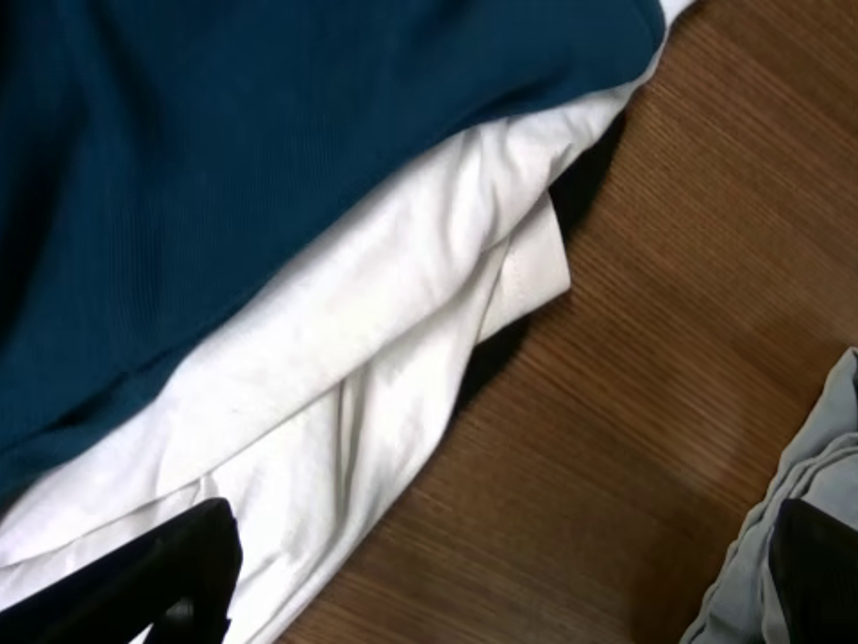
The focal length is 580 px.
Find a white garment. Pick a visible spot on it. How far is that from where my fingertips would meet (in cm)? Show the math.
Where the fingertips would meet: at (504, 529), depth ≈ 9.5 cm
White garment: at (292, 421), depth ≈ 16.6 cm
Ahead = object depth − fingertip depth = 16.6 − 9.5 = 7.1 cm
Right of the fingertips ≈ -6.2 cm
Down from the fingertips ≈ -0.6 cm
Straight-line distance = √(ahead² + right² + down²) = √(7.1² + (-6.2)² + (-0.6)²) = 9.4 cm
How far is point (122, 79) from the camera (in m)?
0.147
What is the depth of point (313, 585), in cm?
18.0
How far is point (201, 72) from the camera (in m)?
0.155
